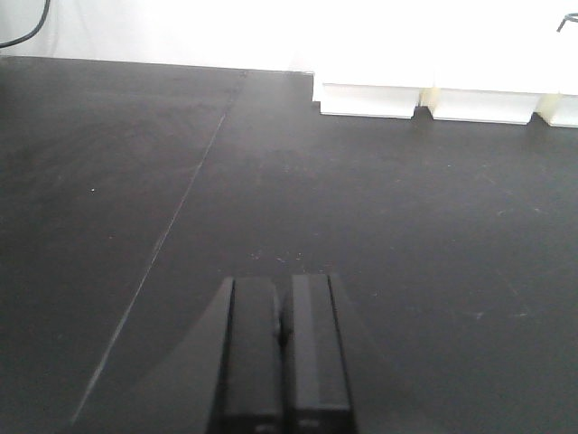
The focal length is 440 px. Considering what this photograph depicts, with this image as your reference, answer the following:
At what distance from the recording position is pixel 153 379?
7.4cm

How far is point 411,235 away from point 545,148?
0.281m

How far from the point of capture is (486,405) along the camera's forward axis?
26.1 cm

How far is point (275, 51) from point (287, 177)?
1.319ft

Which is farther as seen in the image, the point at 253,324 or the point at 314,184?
the point at 314,184

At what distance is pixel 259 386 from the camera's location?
0.077 m

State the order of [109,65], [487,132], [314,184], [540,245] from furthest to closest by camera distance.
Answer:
[109,65], [487,132], [314,184], [540,245]

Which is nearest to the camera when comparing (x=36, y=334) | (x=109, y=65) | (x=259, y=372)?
(x=259, y=372)

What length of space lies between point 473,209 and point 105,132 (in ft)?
1.442

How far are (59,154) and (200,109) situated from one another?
20.3 cm

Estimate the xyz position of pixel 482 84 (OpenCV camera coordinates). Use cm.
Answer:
(26.0, -14.4, 57.9)

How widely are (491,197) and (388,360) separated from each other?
256mm

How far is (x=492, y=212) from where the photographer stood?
43.3cm

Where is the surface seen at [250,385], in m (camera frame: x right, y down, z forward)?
(-0.005, 0.033, 0.077)

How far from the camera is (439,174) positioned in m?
0.496

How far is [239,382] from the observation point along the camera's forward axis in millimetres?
78

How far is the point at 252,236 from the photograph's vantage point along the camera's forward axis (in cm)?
39.2

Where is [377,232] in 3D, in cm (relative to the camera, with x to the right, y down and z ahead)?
(8.7, 3.2, 40.1)

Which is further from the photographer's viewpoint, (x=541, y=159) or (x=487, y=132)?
(x=487, y=132)

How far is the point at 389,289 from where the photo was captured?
33.9cm

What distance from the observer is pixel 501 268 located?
0.365m

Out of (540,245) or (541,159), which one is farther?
(541,159)

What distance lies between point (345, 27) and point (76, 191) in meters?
0.523
